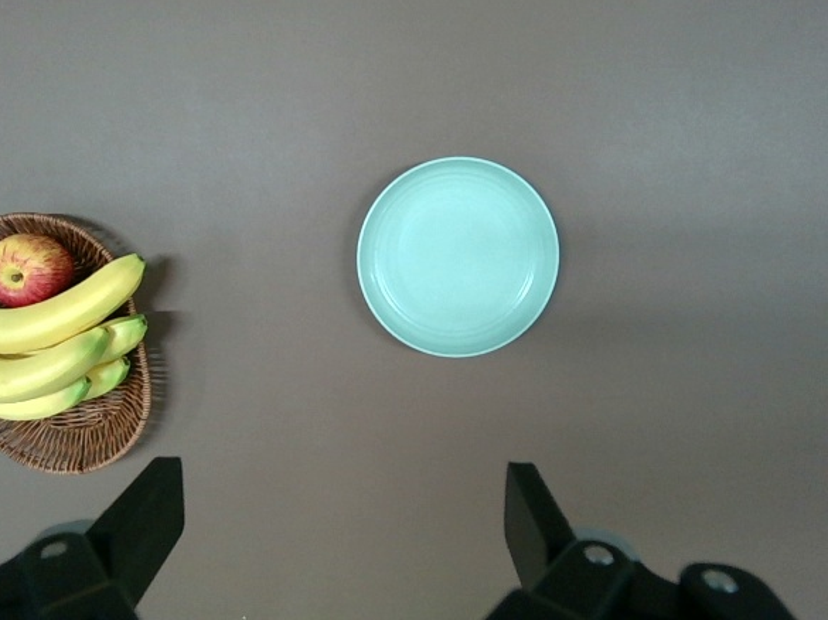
The along-axis distance from the fingertips to the plate near <456, 256> works out to 40.4 centimetres.
From the hand's current position, the plate near <456, 256> is to the right.
From the hand camera's perspective, the plate near <456, 256> is offset from the gripper centerline by 5.7 centimetres up.
